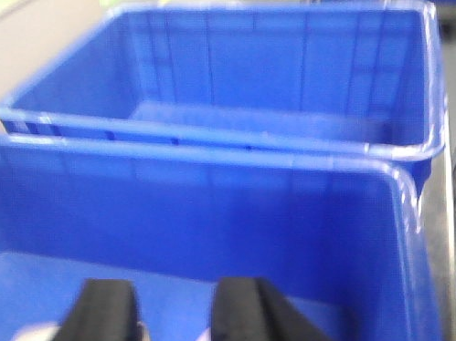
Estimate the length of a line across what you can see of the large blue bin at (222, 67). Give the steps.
Actual span: about 41.8 cm
Edge pixels: (71, 47), (445, 98)
Span in pixels = sqrt((445 - 71)^2 + (98 - 47)^2) = 377 px
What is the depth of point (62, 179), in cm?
41.6
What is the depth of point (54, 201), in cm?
43.9
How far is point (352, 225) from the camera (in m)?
0.34
